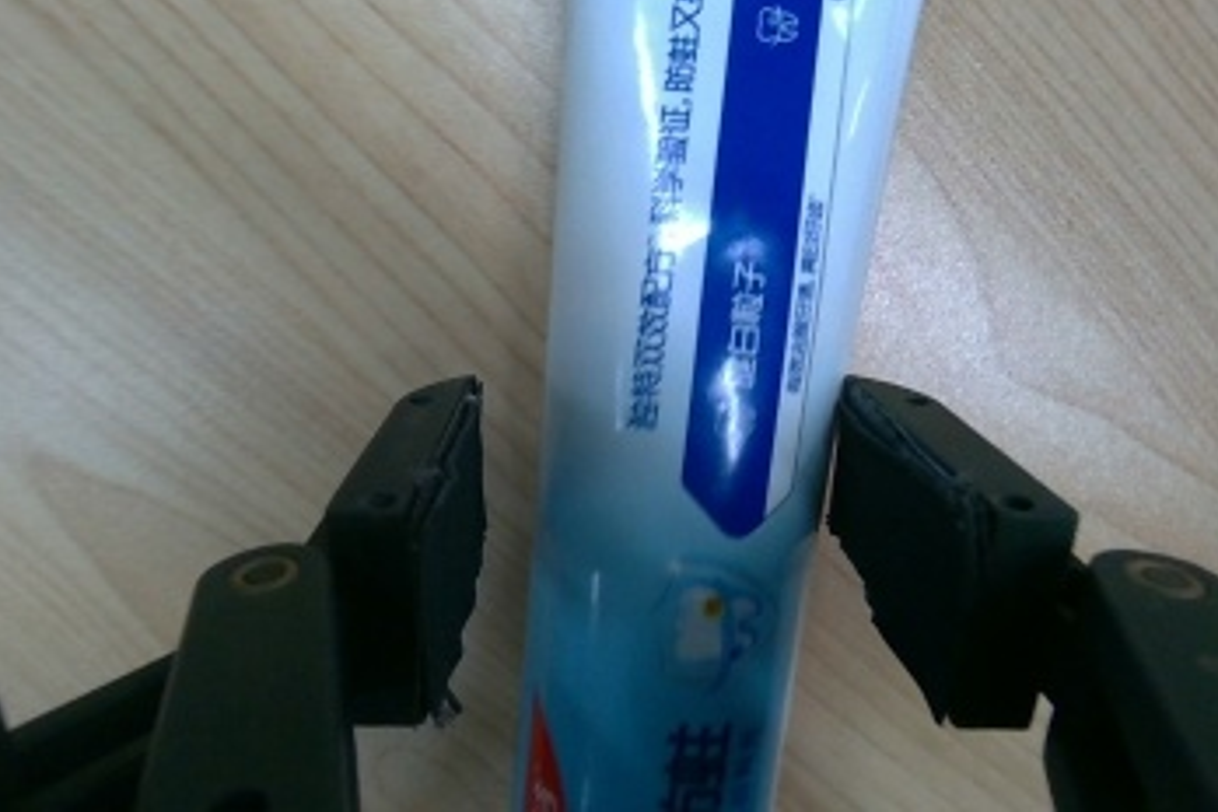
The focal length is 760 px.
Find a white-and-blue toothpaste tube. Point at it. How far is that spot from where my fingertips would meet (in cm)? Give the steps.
Where the fingertips would meet: pixel (653, 435), depth ≈ 11.2 cm
White-and-blue toothpaste tube: pixel (736, 68), depth ≈ 7.5 cm
Forward = object depth - fingertip depth = 7.5 - 11.2 = -3.7 cm
Right of the fingertips ≈ 0.5 cm
Down from the fingertips ≈ -3.9 cm
Distance = sqrt(forward^2 + right^2 + down^2) = sqrt((-3.7)^2 + 0.5^2 + (-3.9)^2) = 5.4 cm
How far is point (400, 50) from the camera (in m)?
0.115
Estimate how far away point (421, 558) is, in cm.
6.8
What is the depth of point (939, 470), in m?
0.074
